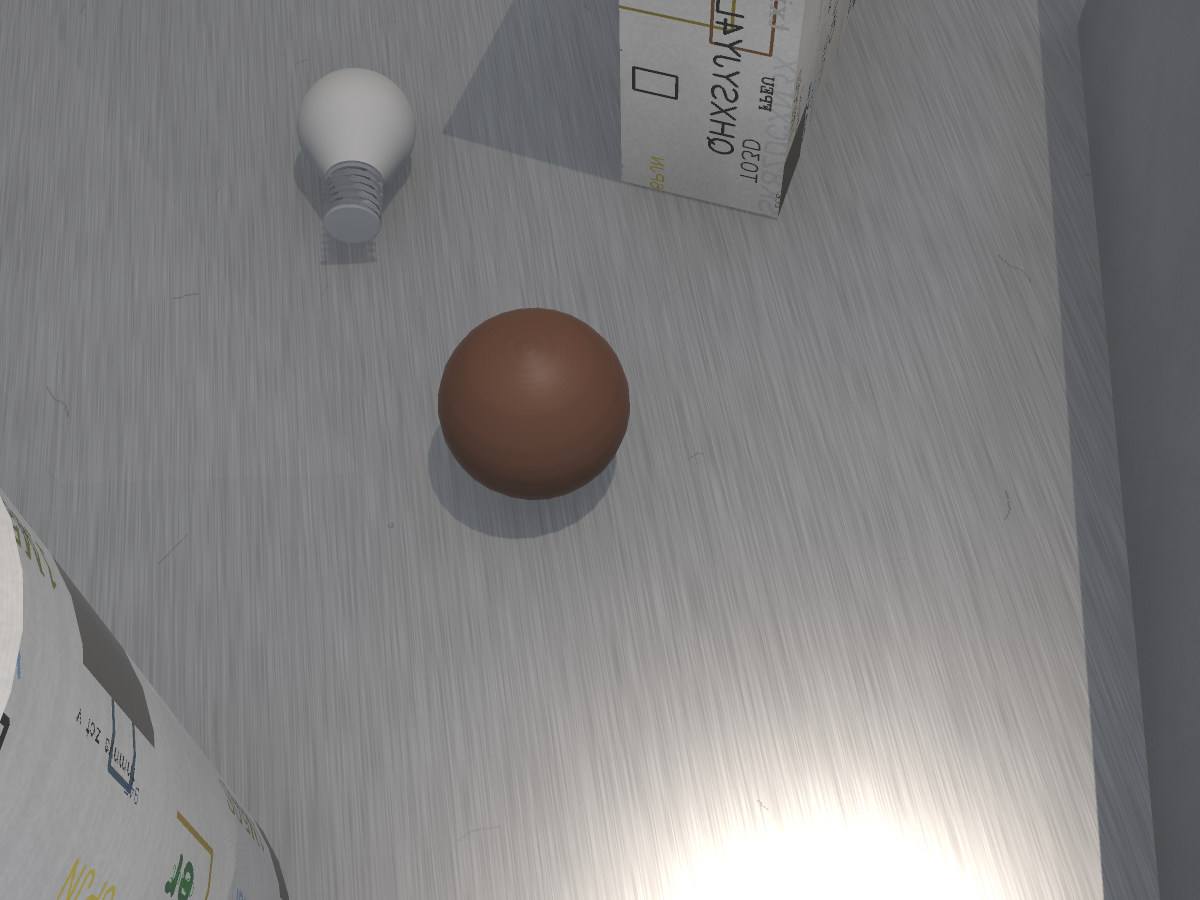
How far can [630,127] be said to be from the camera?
290mm

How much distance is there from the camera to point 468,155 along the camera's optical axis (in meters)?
0.31

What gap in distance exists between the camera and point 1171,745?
0.736ft

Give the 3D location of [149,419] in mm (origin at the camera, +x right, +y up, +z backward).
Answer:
(-88, 6, -276)

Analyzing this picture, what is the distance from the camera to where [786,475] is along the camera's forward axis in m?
0.27

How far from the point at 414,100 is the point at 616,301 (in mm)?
74

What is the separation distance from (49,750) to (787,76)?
0.19 metres

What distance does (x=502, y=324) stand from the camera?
0.25 metres

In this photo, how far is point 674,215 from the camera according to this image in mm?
301

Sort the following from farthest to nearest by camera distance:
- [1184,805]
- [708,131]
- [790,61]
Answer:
[708,131], [790,61], [1184,805]

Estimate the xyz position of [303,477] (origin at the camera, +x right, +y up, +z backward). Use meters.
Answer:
(-0.056, -0.005, -0.269)

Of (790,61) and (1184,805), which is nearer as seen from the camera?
(1184,805)

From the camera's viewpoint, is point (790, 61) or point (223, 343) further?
point (223, 343)

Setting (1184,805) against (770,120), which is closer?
(1184,805)

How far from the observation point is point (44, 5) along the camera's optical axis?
13.38 inches

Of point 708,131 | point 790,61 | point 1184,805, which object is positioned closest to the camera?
point 1184,805

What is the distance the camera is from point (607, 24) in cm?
33.2

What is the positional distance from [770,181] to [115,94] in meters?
0.15

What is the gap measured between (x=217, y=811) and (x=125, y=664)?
0.04m

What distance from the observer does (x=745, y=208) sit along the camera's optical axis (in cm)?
29.9

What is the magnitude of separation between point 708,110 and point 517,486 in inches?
3.47

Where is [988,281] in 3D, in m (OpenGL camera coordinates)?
(0.080, 0.035, -0.289)
